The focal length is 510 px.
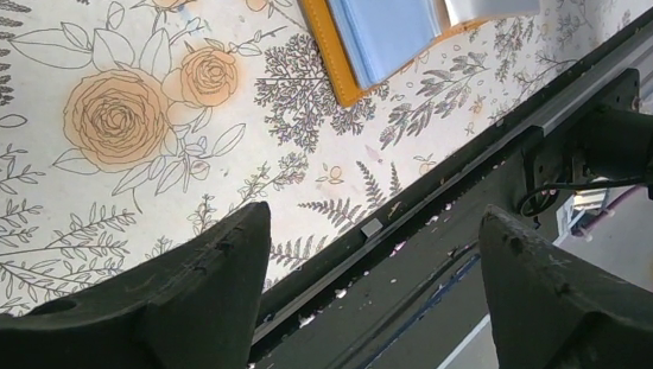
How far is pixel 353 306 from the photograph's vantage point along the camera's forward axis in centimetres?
31.9

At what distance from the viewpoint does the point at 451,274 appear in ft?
1.227

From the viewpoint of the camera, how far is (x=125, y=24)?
0.665 feet

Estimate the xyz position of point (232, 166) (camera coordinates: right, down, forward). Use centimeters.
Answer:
(-4.4, -0.9, 24.6)

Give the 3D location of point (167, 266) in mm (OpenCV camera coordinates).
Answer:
(-29, 15, 100)

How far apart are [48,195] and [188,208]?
0.182ft

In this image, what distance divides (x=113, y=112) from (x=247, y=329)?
12.1cm

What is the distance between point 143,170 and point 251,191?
0.053 meters

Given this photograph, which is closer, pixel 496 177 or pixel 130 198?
pixel 130 198

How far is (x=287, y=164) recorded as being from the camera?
0.265m

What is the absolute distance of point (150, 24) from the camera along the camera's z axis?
0.208 m

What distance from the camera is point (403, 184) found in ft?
1.054

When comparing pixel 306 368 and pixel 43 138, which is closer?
pixel 43 138

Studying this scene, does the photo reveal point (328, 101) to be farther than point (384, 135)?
No

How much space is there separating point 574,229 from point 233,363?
1.479 feet

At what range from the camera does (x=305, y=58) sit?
10.01 inches

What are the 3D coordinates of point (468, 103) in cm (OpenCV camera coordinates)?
(9.8, -5.6, 34.2)

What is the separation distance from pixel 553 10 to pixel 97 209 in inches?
13.73

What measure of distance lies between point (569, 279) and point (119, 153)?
182mm

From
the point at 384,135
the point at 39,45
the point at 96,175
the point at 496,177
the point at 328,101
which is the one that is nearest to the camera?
the point at 39,45

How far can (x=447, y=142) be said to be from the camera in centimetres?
33.7

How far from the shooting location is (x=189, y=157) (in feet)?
0.761

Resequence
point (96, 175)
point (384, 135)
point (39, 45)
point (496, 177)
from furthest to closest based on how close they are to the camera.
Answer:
1. point (496, 177)
2. point (384, 135)
3. point (96, 175)
4. point (39, 45)
